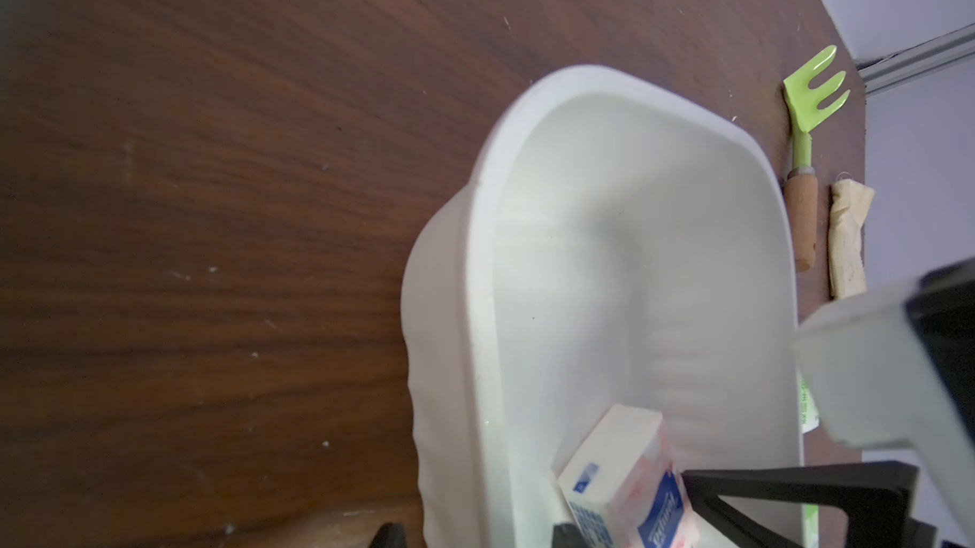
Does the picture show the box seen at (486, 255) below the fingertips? No.
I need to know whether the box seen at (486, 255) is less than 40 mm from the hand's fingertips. No.
